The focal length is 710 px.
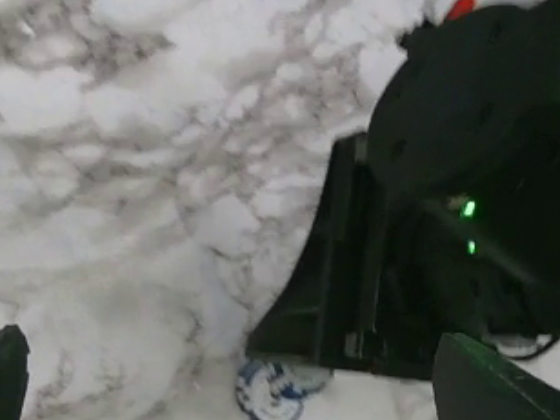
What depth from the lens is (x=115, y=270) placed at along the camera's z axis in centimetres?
39.5

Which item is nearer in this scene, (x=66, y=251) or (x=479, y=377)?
(x=479, y=377)

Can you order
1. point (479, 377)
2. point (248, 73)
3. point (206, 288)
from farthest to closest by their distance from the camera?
point (248, 73)
point (206, 288)
point (479, 377)

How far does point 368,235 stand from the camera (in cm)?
28.8

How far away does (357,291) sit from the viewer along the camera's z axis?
29.5 cm

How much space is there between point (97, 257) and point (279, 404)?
13.6 cm

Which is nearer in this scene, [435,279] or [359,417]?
[435,279]

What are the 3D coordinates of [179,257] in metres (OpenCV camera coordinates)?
(-0.059, 0.028, 0.416)

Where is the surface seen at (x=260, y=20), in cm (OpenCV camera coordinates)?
(-1.3, -12.9, 49.7)

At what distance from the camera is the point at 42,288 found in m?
0.372

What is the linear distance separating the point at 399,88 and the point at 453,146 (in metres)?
0.037

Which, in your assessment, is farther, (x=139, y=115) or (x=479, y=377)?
(x=139, y=115)

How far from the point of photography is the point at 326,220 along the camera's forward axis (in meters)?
0.311

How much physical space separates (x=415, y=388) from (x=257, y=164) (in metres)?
0.183

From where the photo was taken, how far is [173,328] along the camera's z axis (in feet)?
1.319

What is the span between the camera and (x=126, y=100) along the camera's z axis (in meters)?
0.428

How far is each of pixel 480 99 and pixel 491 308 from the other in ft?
0.334

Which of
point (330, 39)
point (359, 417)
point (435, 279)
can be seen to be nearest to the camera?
point (435, 279)

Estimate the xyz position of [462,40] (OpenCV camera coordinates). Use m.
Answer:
(0.048, -0.044, 0.193)

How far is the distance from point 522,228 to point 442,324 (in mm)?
100

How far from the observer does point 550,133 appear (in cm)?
16.6

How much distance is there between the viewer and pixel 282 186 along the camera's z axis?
467 millimetres

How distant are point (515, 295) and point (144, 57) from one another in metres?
0.286
